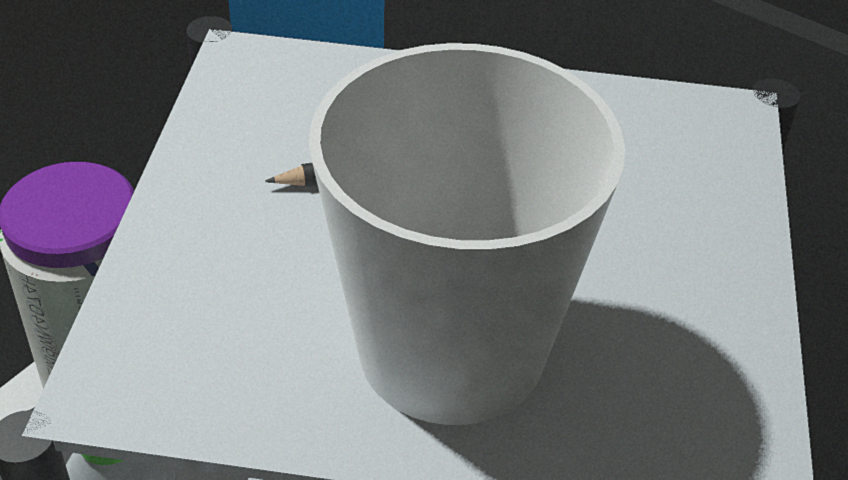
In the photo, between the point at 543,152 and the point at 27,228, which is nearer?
the point at 543,152

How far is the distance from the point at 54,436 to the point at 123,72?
2027mm

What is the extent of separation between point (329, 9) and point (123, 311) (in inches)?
71.94

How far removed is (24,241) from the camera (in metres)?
0.653

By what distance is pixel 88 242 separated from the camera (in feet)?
2.144

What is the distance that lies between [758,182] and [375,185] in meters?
0.163

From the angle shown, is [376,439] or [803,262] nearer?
[376,439]

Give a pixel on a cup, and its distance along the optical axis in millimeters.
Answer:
[461,180], 391 millimeters

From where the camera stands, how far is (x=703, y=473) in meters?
0.368

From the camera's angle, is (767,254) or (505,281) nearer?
(505,281)

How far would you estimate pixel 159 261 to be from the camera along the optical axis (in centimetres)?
42.3

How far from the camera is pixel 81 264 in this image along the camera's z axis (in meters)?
0.659

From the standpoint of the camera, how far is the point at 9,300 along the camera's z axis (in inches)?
74.77

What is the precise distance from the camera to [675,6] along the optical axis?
2.592 feet

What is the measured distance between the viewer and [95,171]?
69.3 cm

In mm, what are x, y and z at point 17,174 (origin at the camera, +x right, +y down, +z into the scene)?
(-694, -112, 2102)

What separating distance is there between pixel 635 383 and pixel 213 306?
140mm

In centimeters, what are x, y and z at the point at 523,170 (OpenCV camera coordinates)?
(3.1, -2.2, 38.1)
